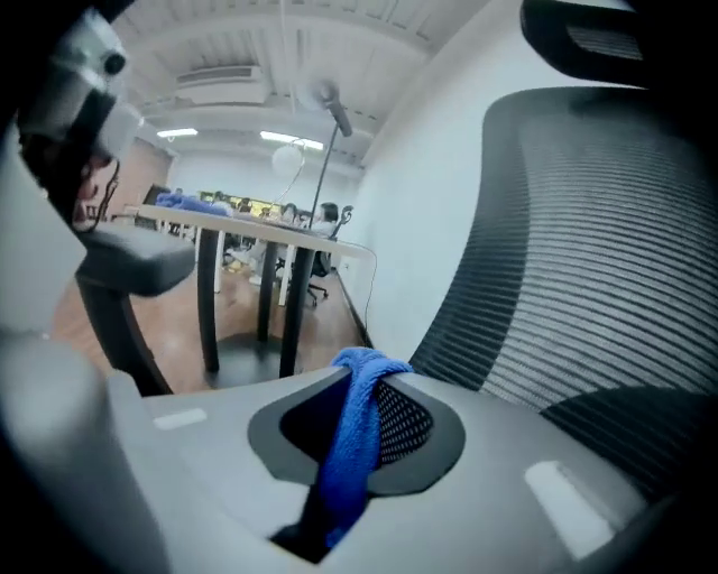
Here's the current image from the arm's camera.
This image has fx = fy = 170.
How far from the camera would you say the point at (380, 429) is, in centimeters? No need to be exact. That's 8 centimeters.
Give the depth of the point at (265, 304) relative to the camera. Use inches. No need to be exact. It's about 38 inches away.
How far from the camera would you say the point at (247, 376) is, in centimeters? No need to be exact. 71 centimeters or so.
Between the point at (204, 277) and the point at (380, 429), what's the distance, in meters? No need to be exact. Looks like 0.80 meters.
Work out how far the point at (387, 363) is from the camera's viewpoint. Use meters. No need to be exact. The point at (387, 363) sits about 0.09 meters away.
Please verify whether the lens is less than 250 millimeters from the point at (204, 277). no
